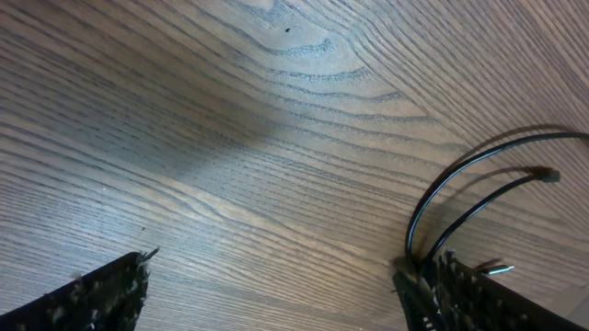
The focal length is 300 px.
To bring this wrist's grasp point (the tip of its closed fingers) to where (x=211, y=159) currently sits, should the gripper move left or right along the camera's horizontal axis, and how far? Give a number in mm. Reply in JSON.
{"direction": "left", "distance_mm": 52}

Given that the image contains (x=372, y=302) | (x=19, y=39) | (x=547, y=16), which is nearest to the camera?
(x=19, y=39)

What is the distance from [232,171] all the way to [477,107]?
18.6 centimetres

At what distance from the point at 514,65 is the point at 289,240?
0.691 feet

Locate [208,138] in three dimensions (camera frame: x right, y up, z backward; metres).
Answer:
(-0.053, 0.017, -0.182)

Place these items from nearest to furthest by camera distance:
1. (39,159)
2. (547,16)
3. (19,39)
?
1. (19,39)
2. (39,159)
3. (547,16)

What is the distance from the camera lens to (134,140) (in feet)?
0.562

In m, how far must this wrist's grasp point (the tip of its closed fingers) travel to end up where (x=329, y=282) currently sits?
0.186

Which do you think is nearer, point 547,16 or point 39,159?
point 39,159

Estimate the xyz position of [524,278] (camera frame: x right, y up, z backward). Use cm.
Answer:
(26.7, -13.1, -34.6)

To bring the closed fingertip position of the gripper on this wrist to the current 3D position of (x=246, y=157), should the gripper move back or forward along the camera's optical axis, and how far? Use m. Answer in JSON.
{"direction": "forward", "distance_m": 0.098}

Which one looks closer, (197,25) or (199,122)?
(197,25)

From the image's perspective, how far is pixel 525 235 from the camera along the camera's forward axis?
1.017 ft

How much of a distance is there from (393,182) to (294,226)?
85 mm

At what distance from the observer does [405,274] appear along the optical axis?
28.7 centimetres

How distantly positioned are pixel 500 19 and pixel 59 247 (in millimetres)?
323

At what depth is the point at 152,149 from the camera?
0.578 ft

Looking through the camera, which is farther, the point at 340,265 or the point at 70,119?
the point at 340,265

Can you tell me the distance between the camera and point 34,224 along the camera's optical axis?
0.177 metres

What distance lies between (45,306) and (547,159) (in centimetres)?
34.8

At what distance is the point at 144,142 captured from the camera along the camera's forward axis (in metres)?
0.173

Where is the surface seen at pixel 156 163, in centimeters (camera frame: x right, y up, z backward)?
(-8.4, 0.2, -18.0)

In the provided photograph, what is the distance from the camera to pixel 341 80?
18.7 centimetres

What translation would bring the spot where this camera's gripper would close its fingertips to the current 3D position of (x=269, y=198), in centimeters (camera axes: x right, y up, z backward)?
(-1.8, 1.1, -11.6)

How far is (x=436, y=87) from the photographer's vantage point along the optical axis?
0.207 meters

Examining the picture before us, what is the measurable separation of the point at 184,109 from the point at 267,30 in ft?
0.212

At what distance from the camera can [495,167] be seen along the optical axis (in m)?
0.255
